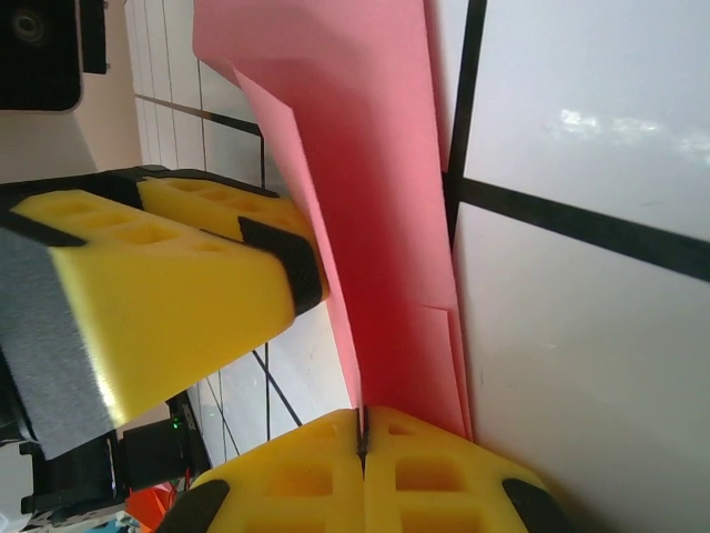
How far off is the paper seen at x=377, y=221 from the hand's fingertips in millimeters? Number only.
Answer:
45
